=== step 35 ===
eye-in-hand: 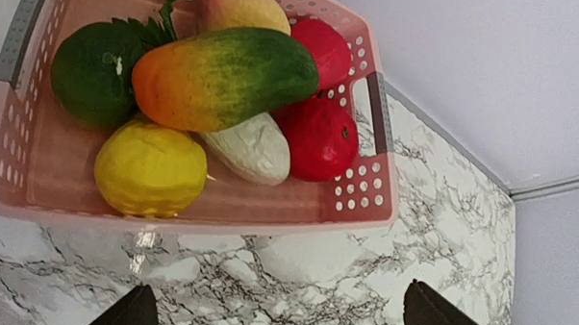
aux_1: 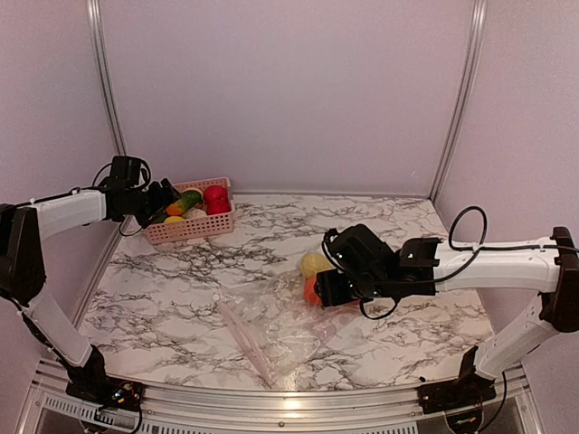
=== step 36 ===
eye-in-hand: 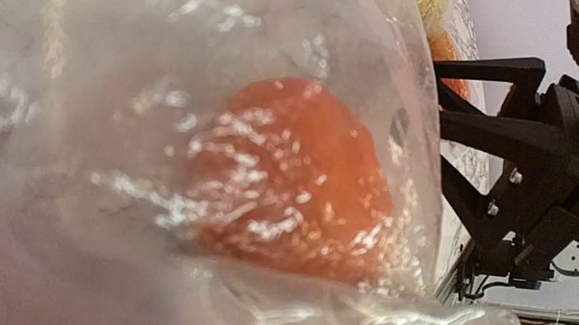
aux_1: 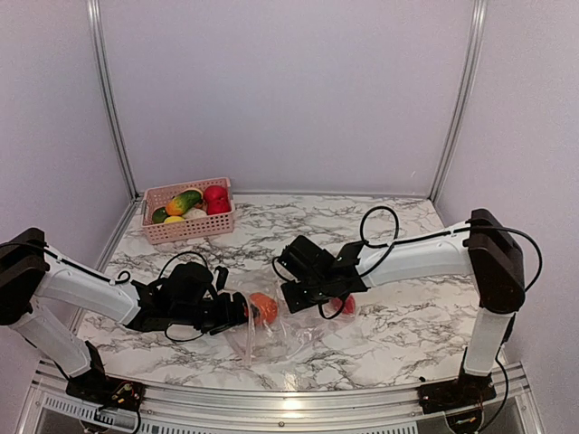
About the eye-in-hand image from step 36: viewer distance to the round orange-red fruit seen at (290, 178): 12 cm
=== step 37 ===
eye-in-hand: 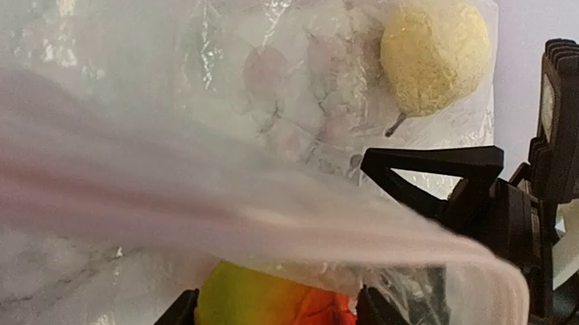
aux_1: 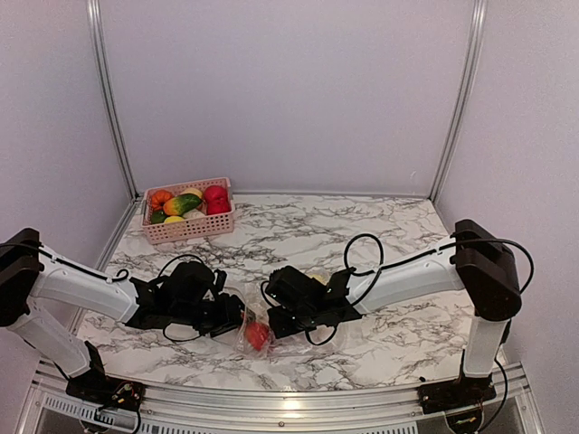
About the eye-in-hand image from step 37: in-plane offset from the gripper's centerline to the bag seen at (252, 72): 1 cm left, then 6 cm up
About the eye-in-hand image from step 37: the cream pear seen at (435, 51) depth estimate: 17 cm
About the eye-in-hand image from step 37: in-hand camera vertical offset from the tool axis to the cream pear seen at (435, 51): 6 cm up
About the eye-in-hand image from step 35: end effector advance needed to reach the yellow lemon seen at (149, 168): 9 cm
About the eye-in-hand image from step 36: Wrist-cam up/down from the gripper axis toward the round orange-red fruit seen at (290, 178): Up
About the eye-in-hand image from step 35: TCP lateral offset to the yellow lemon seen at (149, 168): 7 cm left
